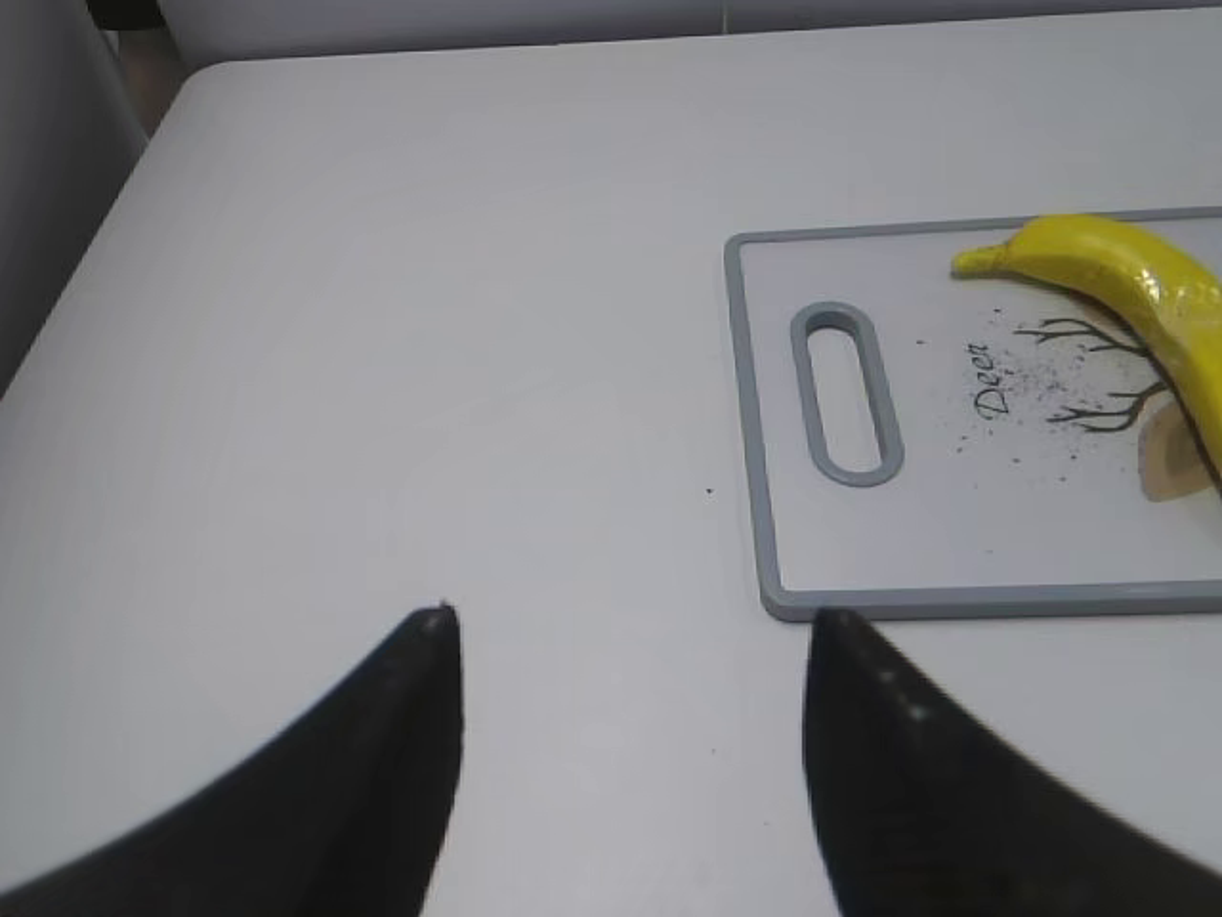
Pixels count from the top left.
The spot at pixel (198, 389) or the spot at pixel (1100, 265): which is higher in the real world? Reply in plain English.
The spot at pixel (1100, 265) is higher.
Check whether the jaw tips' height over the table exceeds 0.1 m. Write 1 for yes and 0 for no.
1
